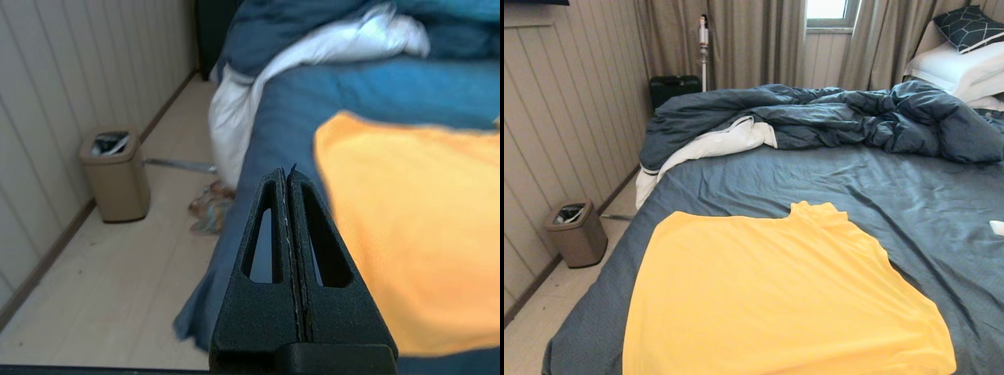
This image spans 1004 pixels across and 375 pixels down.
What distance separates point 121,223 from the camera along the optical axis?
1.161 m

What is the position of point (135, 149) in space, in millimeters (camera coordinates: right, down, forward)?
(-360, -119, 1078)

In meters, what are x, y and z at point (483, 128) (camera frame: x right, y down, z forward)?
(0.446, -0.112, 0.638)

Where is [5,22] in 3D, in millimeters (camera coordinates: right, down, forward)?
(-573, -388, 810)

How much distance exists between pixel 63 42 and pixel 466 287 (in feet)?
3.724

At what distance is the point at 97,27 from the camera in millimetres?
1140

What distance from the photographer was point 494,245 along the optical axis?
0.414 meters

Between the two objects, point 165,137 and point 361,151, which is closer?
point 361,151

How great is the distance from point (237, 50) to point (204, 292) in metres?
0.701

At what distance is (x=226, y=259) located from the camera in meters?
0.425

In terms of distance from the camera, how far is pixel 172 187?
51.64 inches

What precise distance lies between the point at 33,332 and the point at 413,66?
3.984ft

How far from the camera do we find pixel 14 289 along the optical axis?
2.985 ft

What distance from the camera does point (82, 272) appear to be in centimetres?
99.6

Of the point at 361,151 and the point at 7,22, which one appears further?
the point at 7,22

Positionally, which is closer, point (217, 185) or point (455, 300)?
point (455, 300)

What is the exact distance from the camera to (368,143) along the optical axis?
0.576 meters

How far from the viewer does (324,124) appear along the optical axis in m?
0.590

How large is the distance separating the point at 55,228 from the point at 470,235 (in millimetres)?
1071

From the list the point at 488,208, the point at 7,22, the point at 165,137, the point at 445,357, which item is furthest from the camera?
the point at 165,137

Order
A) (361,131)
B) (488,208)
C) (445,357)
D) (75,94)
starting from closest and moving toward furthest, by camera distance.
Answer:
(445,357)
(488,208)
(361,131)
(75,94)

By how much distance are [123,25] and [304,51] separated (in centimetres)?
78.4

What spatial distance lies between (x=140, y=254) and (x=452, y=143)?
0.885 meters
